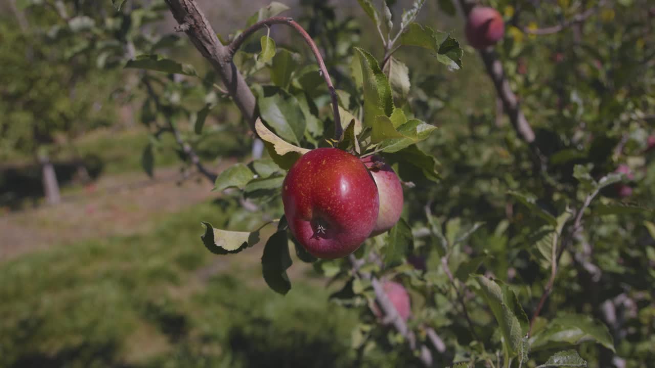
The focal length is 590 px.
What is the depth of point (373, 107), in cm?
40.6
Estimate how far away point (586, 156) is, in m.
0.642
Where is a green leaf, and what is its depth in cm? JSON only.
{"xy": [572, 332], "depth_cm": 51.4}
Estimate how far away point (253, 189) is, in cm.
47.5
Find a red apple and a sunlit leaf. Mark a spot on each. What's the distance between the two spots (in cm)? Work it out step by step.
Red apple: at (329, 202), depth ≈ 39.0 cm
Sunlit leaf: at (160, 65), depth ≈ 47.4 cm
Gap across the image ≈ 17.4 cm
Depth gap = 47.4 − 39.0 = 8.4 cm
Distance = √(gap across the image² + depth gap²) = √(17.4² + 8.4²) = 19.3 cm
